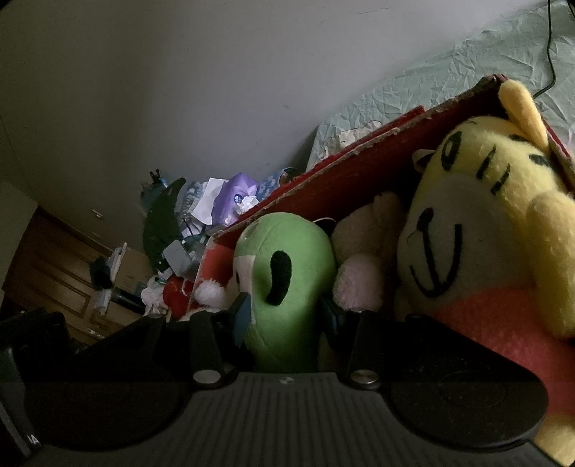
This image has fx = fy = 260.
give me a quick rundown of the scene A red box holds plush toys, including a green one, a pinkish-brown one and a yellow one with black stripes. Dark gripper fingers are in the foreground, close to the green plush. Behind the box there's a pale sheet, a grey wall and a pile of mixed items.
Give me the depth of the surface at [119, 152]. 784 mm
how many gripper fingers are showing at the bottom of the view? Two
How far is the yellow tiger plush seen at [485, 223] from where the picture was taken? 73 mm
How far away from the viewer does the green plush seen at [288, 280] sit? 117 mm
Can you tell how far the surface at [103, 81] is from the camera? 514 mm
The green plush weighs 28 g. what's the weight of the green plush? The green plush weighs 28 g.
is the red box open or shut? Open
